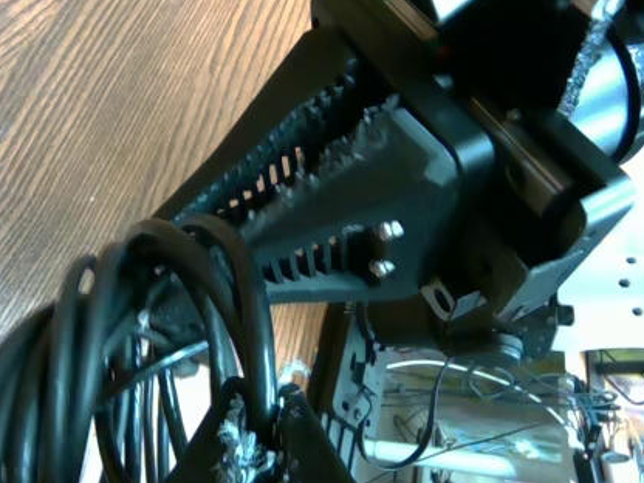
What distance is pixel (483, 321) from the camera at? 334 mm or so.
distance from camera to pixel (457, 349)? The depth is 348 mm.
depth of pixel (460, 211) Estimated at 123 mm.
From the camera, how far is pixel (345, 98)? Around 132 mm.
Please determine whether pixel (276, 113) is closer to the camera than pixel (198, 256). no
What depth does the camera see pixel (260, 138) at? I'd say 128 mm.
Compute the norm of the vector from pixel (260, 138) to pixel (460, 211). Looks like 52 mm.
